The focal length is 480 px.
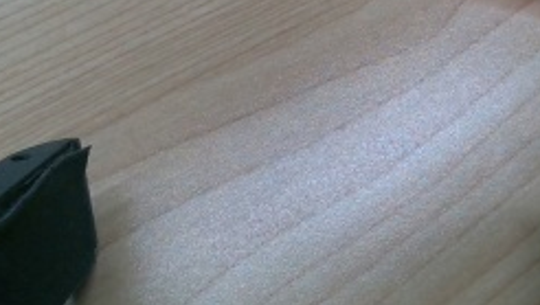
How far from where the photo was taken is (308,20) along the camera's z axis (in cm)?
11.6

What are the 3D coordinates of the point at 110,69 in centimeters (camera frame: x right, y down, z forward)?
(-3.7, -1.9, 11.2)

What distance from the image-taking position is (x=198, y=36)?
0.115 m

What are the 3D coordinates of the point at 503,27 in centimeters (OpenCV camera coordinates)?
(5.7, -3.1, 11.4)

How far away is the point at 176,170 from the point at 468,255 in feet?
0.203

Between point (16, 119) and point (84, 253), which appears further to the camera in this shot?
point (16, 119)

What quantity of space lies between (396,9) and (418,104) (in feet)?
0.088

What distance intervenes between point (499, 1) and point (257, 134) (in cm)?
7.1

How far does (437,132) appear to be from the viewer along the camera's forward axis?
10.3cm

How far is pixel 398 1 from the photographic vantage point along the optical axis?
0.118 metres

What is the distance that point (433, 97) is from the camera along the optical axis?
0.106 meters

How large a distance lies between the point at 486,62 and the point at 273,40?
0.166ft

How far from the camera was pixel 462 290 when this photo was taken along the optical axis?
89mm

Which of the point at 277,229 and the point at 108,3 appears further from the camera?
the point at 108,3

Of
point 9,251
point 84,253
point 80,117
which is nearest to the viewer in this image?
point 9,251

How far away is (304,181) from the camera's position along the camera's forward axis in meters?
0.099

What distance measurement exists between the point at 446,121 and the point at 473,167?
1.2cm

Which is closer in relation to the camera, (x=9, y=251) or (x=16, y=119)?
(x=9, y=251)

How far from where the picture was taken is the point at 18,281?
0.065 m

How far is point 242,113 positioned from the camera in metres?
0.106

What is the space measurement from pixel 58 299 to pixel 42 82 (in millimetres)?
57

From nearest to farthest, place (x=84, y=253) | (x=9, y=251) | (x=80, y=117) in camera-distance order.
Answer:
(x=9, y=251)
(x=84, y=253)
(x=80, y=117)

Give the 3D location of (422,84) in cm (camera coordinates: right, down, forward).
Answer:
(3.5, -1.6, 10.8)
